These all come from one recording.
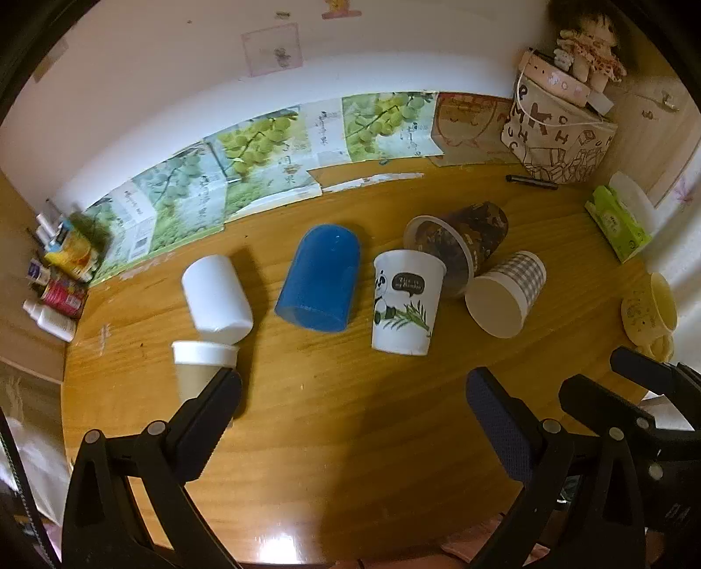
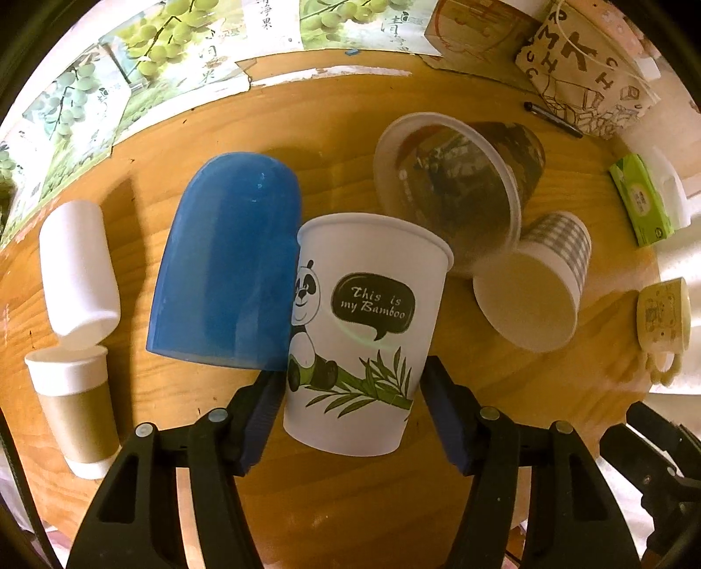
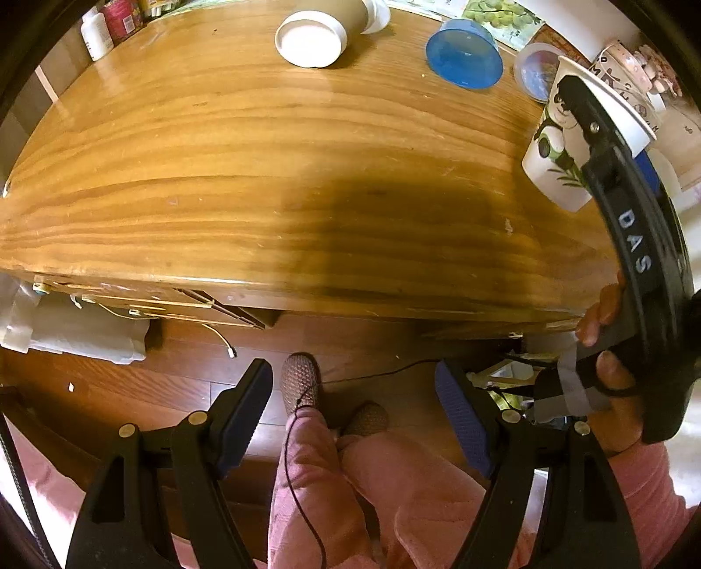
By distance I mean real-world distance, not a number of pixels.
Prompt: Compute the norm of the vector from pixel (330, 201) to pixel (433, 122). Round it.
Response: Roughly 11 cm.

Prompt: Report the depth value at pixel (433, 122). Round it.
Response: Roughly 16 cm.

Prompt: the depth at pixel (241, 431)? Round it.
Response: Roughly 8 cm.

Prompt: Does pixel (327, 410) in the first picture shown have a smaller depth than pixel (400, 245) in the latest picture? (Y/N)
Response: N.

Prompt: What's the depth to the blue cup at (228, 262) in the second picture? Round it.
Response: Roughly 10 cm.

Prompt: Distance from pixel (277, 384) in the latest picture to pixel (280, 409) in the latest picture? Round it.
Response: Roughly 9 cm.

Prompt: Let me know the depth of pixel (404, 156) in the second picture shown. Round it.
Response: Roughly 14 cm.

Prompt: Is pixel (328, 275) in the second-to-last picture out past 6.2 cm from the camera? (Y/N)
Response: Y.

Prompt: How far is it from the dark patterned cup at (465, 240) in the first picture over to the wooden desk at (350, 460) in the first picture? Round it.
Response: Roughly 23 cm.

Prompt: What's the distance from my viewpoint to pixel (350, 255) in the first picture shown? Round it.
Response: Roughly 27 cm.

